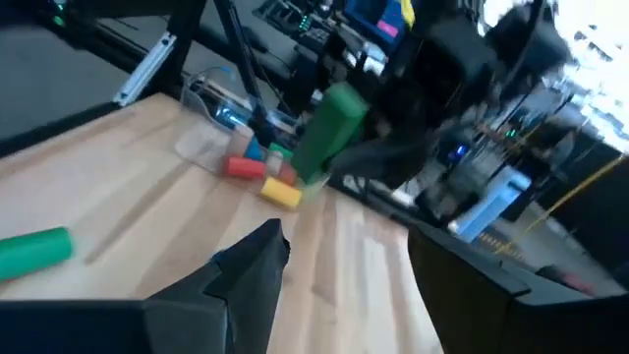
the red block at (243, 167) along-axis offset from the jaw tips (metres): 0.38
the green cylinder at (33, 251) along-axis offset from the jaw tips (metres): 0.12
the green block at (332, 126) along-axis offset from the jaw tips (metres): 0.10
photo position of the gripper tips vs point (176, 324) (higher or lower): higher
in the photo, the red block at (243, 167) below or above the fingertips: above
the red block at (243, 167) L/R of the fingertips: left
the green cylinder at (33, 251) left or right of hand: left
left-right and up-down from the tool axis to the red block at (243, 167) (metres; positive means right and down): (-0.13, 0.10)
